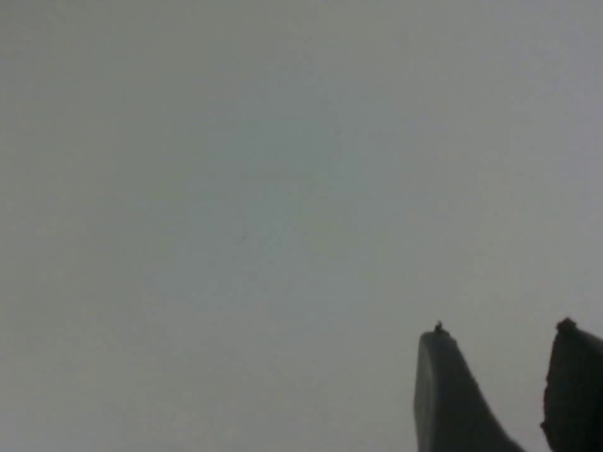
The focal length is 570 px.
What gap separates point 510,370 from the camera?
0.358m

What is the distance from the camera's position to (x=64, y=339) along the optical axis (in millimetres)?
356

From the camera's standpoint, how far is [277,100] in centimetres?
37.6

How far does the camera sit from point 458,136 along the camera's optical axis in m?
0.376

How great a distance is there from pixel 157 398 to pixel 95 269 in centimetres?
9.2

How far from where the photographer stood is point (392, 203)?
0.369 metres

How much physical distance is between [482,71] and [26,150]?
30.4cm

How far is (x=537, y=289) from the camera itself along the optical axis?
365mm

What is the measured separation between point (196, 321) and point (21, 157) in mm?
159

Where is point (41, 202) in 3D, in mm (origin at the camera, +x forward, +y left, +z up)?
(366, 169, 15)

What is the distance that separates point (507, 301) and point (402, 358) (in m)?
0.075

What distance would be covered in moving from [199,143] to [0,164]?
0.430ft

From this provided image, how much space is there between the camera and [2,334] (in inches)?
14.03

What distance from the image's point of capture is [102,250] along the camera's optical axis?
1.190 ft

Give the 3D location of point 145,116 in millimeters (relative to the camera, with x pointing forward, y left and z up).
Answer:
(373, 103, 72)

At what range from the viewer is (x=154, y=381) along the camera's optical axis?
35.4cm

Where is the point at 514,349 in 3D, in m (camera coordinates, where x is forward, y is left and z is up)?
(0.359, -0.132, -0.077)

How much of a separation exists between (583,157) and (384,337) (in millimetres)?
173
